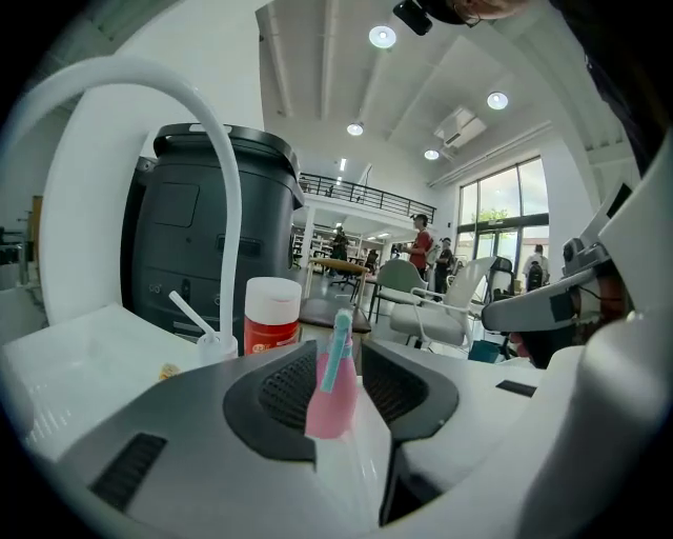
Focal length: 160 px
Report the depth value at the spot at pixel (328,180). (in feet) Leave out the unit.
17.9

I'd like the distance from the camera to the spray bottle at (328,406). (in feet) Leave out the unit.
0.5

How far from the camera would you say the spot at pixel (312,210) is, in feet? Leave out the unit.
17.8

In three-dimensional space, how far apart are the spray bottle at (328,406) and the spot at pixel (242,139), in feet? Leave out the unit.
1.9

Find the distance between the spot at pixel (339,236) and the camera. (in feet) Leave out the unit.
12.6

I need the actual distance from the spot at pixel (256,343) to the spot at pixel (258,196), not the on-screen one. (in feet) Leave out the unit.
1.3

